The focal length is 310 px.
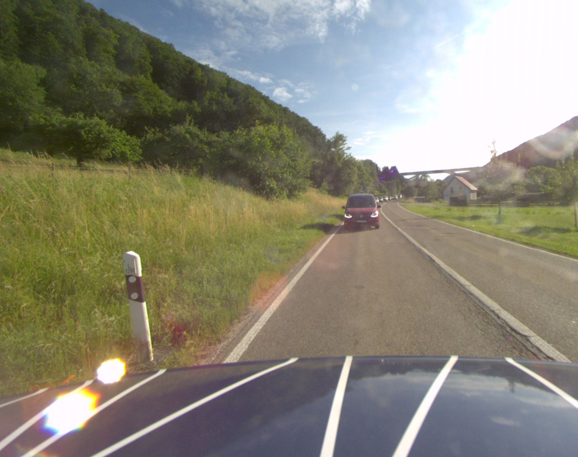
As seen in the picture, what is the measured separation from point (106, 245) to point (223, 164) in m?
17.4

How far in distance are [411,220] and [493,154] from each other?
13.3 metres

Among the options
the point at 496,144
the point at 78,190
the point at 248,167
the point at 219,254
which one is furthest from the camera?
the point at 496,144

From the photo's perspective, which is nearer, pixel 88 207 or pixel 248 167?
pixel 88 207

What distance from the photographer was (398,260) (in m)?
7.89

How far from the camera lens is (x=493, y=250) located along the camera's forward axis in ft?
26.9

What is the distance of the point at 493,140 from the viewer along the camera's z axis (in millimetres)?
24896

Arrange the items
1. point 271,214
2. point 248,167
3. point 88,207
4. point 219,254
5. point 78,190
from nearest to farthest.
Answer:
point 219,254 → point 88,207 → point 78,190 → point 271,214 → point 248,167

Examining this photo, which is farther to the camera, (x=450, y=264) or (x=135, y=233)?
(x=135, y=233)

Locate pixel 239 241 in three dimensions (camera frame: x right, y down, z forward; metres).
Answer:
(-1.38, 0.36, 9.97)

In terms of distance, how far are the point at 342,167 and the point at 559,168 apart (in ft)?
147

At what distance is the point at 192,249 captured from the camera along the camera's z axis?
8021mm

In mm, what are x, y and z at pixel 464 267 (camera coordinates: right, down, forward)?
(4027, 908, 6570)

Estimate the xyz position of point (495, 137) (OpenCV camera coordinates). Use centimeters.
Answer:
(1891, -824, 2483)

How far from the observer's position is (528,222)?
1902 cm

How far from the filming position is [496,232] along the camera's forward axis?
1252cm

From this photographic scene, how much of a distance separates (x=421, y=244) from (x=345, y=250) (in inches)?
104

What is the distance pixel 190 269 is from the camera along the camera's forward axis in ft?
22.7

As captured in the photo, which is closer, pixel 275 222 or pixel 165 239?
pixel 165 239

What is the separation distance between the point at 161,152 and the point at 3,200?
109 ft

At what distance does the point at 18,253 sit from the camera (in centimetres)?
611

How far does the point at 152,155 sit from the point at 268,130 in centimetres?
1922

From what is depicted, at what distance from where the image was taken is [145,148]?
126 ft
